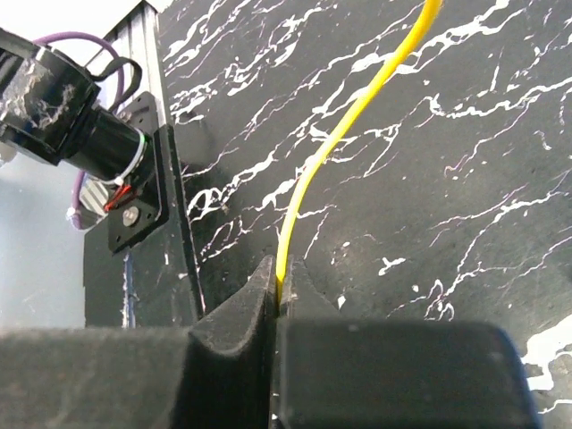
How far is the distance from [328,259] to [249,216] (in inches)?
3.08

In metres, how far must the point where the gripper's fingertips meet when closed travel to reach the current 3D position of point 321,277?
0.089

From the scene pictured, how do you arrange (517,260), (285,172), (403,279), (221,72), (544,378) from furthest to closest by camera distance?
(221,72) > (285,172) > (403,279) > (517,260) > (544,378)

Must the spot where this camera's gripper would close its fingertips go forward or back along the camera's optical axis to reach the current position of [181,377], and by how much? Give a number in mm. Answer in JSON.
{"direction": "back", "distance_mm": 117}

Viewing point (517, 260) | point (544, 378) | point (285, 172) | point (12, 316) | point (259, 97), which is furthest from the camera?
point (12, 316)

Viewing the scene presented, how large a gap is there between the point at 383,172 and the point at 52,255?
37.9 centimetres

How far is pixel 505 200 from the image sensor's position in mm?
193

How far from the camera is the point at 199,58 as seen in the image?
432mm

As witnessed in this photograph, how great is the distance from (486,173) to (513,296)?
67 mm

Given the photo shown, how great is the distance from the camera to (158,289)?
1.033 feet

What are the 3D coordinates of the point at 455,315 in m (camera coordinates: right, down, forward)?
(0.082, 0.049, 0.184)

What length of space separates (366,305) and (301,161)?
118 mm

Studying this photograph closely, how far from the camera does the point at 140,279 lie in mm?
332

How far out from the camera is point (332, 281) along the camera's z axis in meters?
0.228

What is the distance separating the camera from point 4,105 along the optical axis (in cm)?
28.9

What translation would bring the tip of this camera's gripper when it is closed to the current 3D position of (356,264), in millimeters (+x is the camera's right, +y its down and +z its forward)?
(42, 10, 75)

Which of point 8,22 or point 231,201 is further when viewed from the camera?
point 8,22

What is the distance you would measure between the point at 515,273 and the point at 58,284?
0.408m

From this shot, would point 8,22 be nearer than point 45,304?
No

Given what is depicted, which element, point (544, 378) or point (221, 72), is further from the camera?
point (221, 72)

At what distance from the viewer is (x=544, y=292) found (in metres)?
0.167

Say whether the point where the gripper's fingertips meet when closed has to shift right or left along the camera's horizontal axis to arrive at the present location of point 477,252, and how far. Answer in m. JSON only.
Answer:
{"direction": "right", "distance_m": 0.098}

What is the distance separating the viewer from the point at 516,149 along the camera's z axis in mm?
200

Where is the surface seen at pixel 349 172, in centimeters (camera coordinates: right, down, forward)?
(4.2, -2.8, 25.5)

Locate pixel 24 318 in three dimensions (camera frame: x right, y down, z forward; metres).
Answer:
(-0.272, 0.108, 0.410)

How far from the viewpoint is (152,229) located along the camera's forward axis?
0.350 m

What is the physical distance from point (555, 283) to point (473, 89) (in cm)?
12.3
